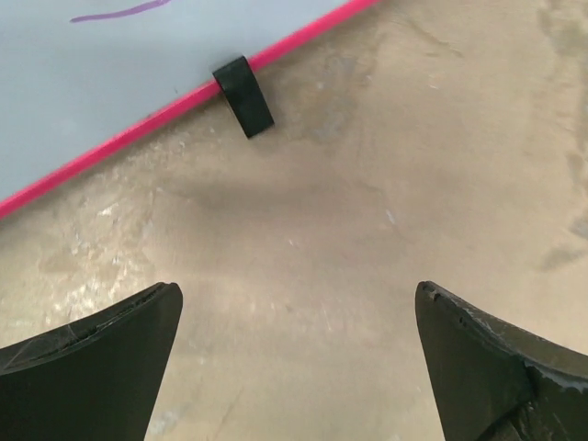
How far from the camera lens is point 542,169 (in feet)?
0.708

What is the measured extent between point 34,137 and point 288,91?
0.337 feet

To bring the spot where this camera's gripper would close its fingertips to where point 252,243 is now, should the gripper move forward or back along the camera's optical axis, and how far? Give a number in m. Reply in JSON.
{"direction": "forward", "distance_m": 0.048}

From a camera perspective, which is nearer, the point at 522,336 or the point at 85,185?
the point at 522,336

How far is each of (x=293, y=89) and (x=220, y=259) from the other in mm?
88

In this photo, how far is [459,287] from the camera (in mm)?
222

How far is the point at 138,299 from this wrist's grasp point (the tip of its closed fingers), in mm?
55

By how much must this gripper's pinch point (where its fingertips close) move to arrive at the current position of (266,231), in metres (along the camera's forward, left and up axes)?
(0.048, 0.014, 0.021)

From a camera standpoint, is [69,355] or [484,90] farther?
[484,90]

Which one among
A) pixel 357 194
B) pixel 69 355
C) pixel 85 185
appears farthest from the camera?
pixel 357 194

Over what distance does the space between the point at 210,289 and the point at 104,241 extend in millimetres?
53

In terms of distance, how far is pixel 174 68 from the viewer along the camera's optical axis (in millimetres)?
136

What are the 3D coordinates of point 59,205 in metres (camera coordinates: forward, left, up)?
(0.178, 0.103, 0.007)

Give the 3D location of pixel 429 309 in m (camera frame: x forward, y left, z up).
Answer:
(0.127, -0.045, -0.029)

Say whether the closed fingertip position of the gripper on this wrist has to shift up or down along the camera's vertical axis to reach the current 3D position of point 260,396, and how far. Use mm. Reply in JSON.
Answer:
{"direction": "down", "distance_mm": 69}

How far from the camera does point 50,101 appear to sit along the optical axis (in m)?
0.126

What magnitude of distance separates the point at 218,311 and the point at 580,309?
0.742 ft

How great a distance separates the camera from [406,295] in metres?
0.216

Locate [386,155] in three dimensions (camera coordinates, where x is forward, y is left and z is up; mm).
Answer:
(199, -47, 33)

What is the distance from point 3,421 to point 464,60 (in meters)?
0.218

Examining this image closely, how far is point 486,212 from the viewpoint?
0.705ft

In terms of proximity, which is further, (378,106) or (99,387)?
(378,106)

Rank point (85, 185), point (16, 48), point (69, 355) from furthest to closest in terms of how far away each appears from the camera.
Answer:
1. point (85, 185)
2. point (16, 48)
3. point (69, 355)

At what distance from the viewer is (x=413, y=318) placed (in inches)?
8.65

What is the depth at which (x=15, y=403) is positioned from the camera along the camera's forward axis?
0.068 metres

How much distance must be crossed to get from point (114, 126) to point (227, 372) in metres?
0.134

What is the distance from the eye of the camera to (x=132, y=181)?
0.181 meters
